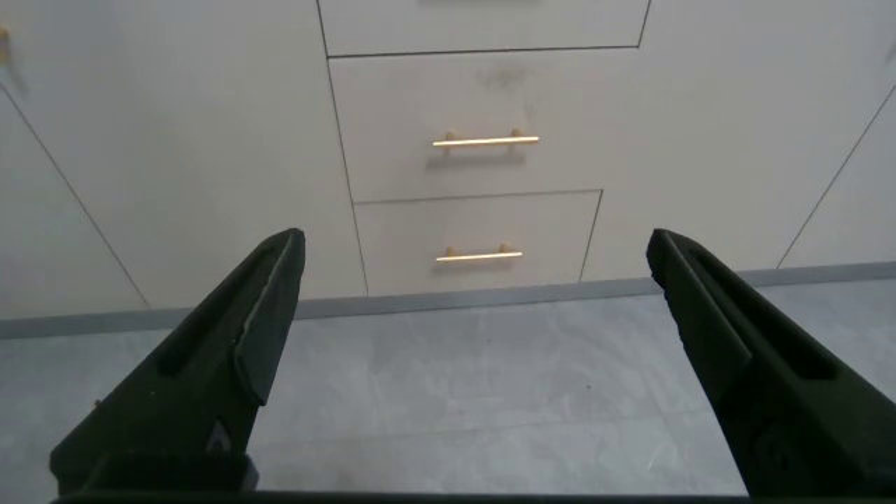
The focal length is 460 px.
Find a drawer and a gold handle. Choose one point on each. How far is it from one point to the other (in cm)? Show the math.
Drawer: pixel (409, 230), depth ≈ 73.3 cm
Gold handle: pixel (506, 252), depth ≈ 78.0 cm
Offset across the image ≈ 16.4 cm
Depth offset = 78.0 - 73.3 = 4.7 cm
Total distance = √(offset across the image² + depth offset²) = √(16.4² + 4.7²) = 17.1 cm
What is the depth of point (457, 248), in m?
0.77
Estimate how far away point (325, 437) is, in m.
0.74
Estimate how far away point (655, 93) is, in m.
0.62
